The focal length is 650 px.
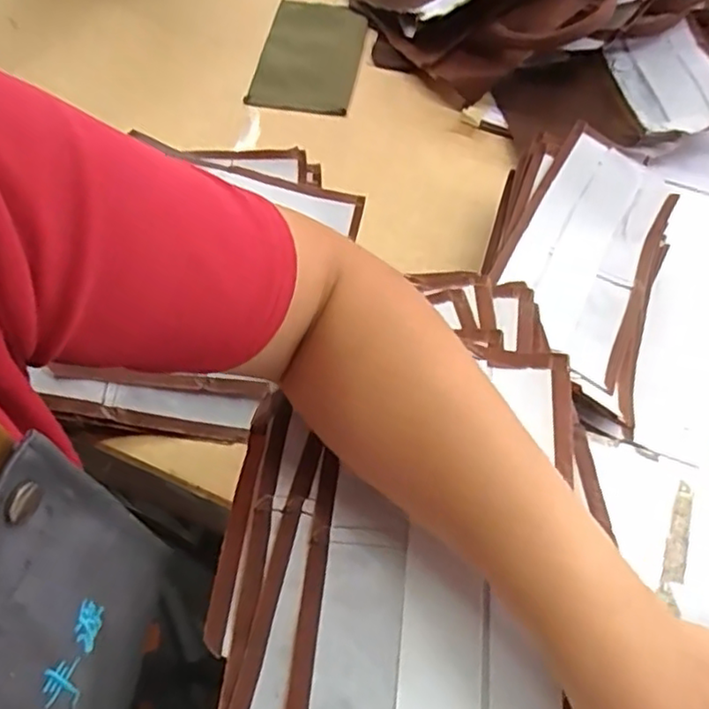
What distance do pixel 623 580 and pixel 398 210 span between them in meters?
0.470

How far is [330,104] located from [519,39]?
202 millimetres

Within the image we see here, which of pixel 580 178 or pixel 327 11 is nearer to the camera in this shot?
pixel 580 178

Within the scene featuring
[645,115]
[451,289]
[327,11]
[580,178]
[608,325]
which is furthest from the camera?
[327,11]

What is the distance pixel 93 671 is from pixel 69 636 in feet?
0.073

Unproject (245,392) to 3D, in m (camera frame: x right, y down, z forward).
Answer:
(-0.083, 0.029, 0.498)

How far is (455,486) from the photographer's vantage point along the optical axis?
27.4 centimetres

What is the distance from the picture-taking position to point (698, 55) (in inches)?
26.45

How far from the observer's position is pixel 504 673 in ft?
0.910

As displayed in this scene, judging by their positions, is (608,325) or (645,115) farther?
(645,115)

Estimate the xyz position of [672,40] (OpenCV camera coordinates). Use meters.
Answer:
(0.337, -0.333, 0.690)

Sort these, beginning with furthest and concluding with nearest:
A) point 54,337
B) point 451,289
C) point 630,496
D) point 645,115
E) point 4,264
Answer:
point 645,115 > point 451,289 > point 630,496 > point 54,337 > point 4,264

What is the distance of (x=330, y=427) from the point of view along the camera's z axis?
0.317 m

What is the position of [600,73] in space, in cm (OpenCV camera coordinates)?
(26.8, -30.5, 70.6)

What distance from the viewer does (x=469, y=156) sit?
0.660 meters

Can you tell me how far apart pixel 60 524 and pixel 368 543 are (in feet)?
0.456

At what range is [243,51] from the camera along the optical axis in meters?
0.749

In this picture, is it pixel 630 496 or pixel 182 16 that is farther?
pixel 182 16

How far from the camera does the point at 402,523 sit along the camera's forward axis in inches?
12.25

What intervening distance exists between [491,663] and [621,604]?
0.069m

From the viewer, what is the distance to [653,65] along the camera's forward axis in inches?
26.82

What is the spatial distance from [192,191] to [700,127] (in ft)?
1.862

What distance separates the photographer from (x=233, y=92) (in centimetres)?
69.0
